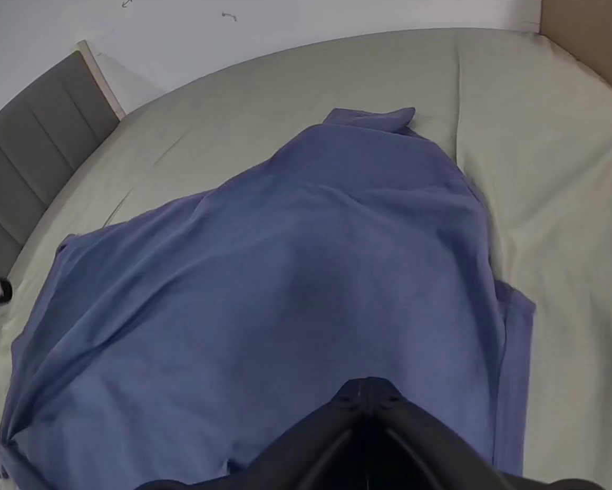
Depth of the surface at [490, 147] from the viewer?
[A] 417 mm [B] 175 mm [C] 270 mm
C
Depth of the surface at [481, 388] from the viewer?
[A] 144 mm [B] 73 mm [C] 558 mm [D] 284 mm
A
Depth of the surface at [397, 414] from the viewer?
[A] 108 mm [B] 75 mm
B
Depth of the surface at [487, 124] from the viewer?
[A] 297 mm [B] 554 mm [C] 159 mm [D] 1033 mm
A
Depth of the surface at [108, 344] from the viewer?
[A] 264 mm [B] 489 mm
A
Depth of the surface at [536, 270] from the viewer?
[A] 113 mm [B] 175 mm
B
